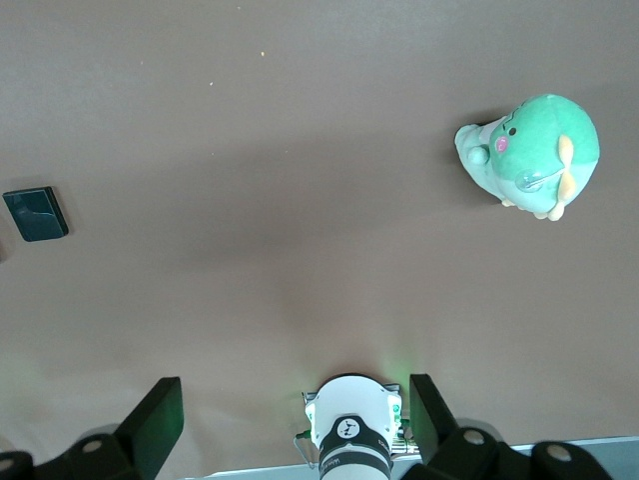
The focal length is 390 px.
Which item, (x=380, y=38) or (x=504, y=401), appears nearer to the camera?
(x=380, y=38)

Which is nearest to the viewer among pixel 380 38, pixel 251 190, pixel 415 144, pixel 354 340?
pixel 380 38

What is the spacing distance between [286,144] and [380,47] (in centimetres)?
18.2

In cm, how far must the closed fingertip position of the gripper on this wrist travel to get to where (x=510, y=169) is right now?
35.1

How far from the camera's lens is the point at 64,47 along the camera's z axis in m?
0.525

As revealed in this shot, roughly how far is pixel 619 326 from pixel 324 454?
549 mm

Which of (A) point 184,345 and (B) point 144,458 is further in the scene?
(A) point 184,345

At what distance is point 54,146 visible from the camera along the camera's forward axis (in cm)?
58.0

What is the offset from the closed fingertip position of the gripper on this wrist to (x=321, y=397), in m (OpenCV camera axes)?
(0.011, 0.235, 0.566)

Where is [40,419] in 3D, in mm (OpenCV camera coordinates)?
(-606, 383, 825)

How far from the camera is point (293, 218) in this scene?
2.003 ft

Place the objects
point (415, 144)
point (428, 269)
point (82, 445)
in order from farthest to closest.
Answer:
point (428, 269), point (415, 144), point (82, 445)

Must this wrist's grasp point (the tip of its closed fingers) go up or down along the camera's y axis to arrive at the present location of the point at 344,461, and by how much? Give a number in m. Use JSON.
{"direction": "down", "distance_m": 0.276}

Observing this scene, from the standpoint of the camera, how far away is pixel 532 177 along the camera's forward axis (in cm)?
39.5

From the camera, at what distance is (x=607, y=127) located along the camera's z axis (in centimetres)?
53.2

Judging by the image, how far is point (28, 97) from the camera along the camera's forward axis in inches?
21.75

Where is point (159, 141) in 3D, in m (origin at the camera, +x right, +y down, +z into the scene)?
(-0.241, -0.148, 0.571)

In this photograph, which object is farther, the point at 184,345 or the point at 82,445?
the point at 184,345

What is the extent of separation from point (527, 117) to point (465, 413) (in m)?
0.602

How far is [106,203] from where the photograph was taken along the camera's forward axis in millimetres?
614

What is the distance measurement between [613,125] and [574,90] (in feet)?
0.257

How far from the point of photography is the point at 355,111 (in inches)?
21.29

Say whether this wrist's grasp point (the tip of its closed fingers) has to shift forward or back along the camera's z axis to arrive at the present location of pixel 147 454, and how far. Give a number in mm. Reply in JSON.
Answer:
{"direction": "back", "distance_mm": 44}

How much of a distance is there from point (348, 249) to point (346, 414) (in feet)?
0.947

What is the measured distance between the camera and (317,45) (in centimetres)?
51.0

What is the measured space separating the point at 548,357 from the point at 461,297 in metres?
0.214

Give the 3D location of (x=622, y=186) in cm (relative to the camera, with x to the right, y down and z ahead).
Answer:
(44.4, -8.1, 56.5)
